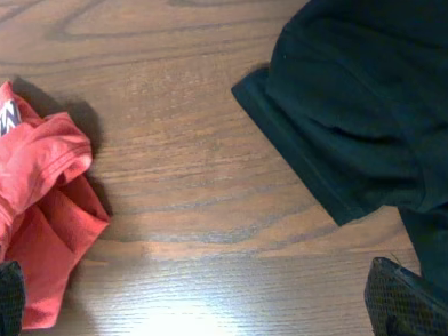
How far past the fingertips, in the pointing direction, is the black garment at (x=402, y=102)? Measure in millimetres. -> 218 mm ahead.
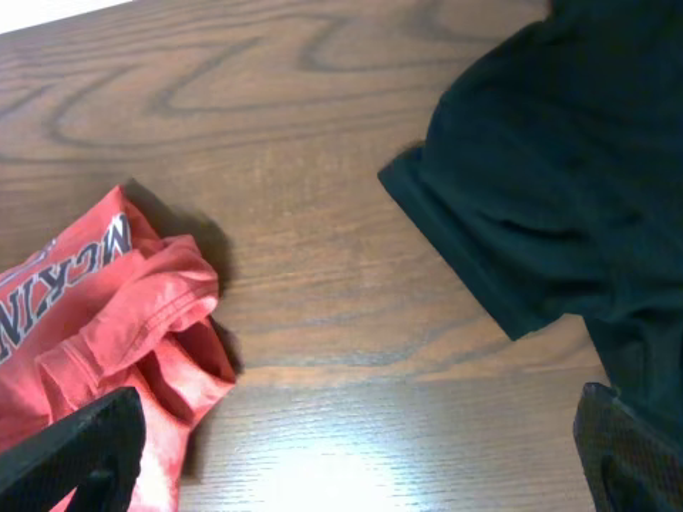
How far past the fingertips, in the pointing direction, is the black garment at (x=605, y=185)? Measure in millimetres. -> 223 mm ahead.
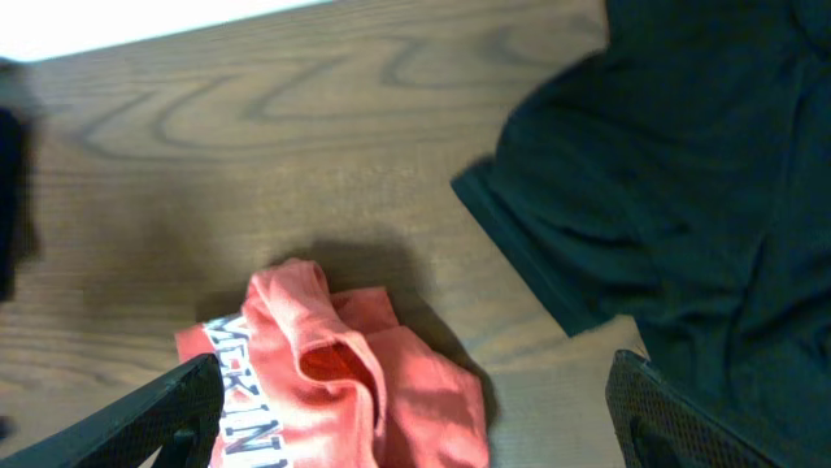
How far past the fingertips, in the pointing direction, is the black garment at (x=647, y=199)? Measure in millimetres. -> 219 mm ahead.
